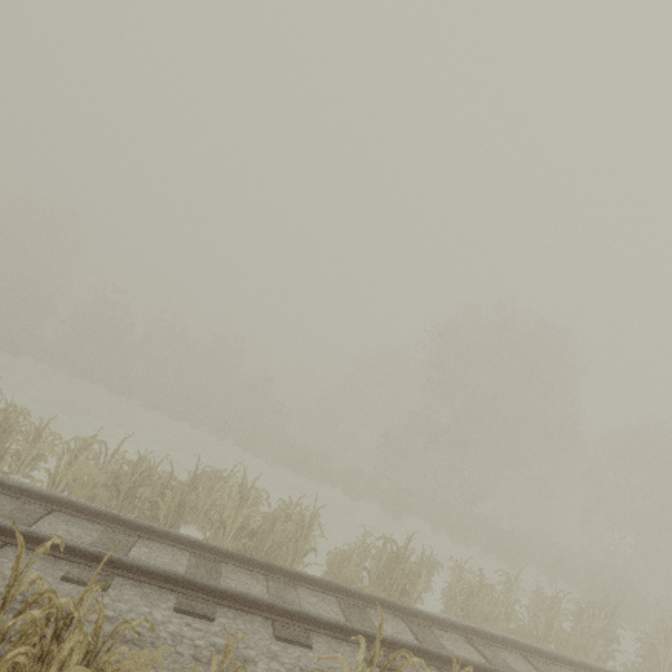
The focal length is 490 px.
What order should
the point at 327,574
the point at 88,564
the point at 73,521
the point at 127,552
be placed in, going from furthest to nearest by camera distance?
1. the point at 327,574
2. the point at 73,521
3. the point at 127,552
4. the point at 88,564

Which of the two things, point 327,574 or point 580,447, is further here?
point 580,447

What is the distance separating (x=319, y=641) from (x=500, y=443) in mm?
23343

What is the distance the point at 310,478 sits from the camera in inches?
1079

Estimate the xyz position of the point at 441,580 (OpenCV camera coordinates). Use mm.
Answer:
(3823, 8694, 17222)

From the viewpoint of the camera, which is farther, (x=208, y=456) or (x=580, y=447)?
(x=580, y=447)

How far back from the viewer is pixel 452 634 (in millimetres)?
8467

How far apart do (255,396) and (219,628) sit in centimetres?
3276

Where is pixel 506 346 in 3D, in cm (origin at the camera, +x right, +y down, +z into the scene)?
(1129, 74, 3125)

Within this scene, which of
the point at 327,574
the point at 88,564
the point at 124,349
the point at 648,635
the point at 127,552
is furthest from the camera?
the point at 124,349

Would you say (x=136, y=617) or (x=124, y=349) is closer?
(x=136, y=617)

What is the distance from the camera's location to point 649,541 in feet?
94.4

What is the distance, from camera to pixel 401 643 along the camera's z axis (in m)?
6.68

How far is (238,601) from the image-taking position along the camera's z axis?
6.42 metres

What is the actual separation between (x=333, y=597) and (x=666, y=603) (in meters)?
23.1

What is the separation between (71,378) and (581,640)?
32.4 m

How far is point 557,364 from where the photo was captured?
33478 millimetres

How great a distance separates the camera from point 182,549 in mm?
7738

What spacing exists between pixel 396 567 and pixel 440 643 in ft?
9.79
